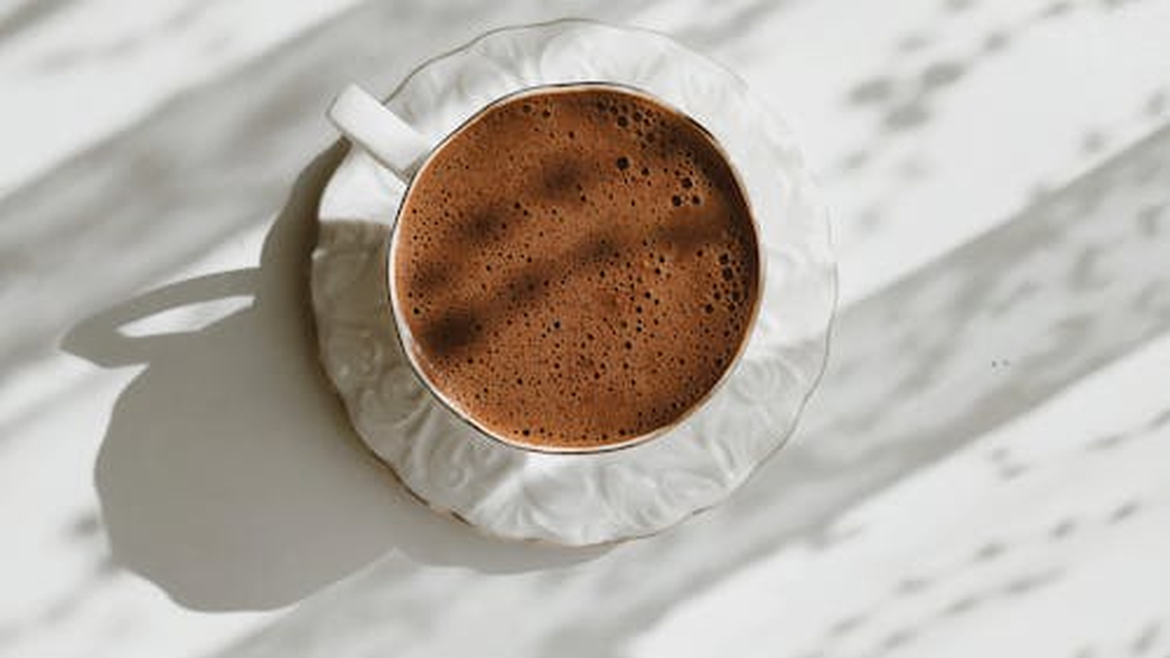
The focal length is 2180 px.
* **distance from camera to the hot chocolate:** 22.4 inches.
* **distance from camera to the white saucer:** 24.0 inches.
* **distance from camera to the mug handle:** 21.6 inches.
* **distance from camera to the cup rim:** 22.3 inches.
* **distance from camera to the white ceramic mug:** 21.7 inches.
